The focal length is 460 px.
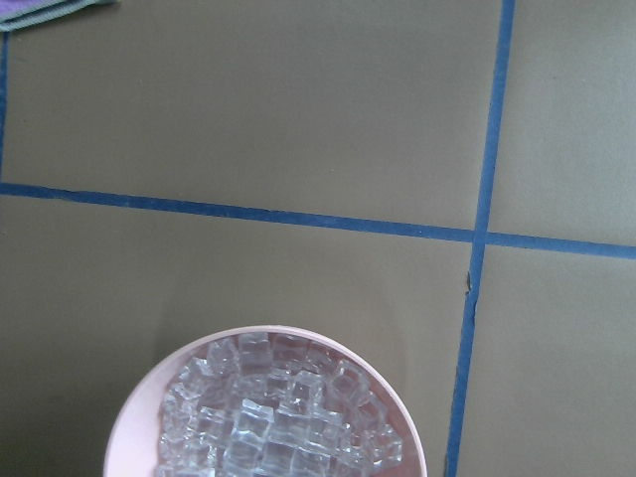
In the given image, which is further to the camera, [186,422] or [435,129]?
[435,129]

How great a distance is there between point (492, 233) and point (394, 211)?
0.081 metres

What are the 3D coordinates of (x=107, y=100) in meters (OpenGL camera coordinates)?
(-0.175, 0.113, -0.380)

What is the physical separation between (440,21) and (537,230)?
185 mm

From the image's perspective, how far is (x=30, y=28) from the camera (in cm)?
38.0

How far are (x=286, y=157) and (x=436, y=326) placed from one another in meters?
0.185

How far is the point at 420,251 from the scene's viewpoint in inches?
14.77

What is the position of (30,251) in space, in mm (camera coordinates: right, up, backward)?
(-243, -13, -386)

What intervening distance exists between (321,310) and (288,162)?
0.125 meters

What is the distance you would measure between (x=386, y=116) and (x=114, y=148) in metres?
0.225

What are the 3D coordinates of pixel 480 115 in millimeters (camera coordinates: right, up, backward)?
(130, 98, -370)

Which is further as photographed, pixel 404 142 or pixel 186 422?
pixel 404 142

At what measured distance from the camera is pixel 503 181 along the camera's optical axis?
0.371 m

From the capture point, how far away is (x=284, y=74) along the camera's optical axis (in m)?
0.374

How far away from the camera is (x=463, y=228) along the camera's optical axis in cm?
37.3

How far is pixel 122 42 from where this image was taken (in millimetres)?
378

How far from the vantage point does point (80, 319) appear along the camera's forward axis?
15.22 inches

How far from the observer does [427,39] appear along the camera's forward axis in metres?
0.370

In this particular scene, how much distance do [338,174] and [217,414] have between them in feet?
0.676

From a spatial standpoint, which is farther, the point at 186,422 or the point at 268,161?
the point at 268,161

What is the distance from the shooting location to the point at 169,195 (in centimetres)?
38.1
